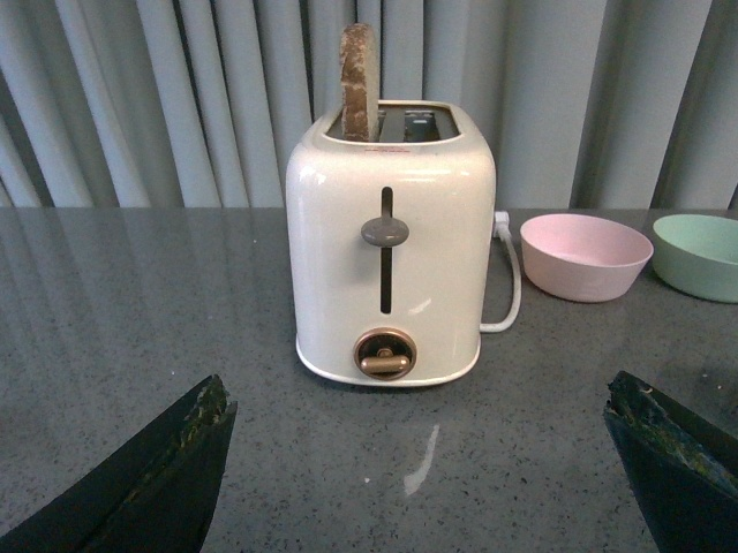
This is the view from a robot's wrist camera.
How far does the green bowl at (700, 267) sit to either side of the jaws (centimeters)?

right 28.7 cm

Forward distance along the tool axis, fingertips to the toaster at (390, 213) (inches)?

6.1 in

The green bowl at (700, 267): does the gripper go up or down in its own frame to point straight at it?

down

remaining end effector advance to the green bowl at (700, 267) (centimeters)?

28.1 cm

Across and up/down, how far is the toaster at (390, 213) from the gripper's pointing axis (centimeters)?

right 0.3 cm, down 2.2 cm

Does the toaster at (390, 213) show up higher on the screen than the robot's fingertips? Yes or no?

yes

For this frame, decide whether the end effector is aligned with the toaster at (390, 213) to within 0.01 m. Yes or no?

no

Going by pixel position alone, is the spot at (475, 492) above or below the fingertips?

below

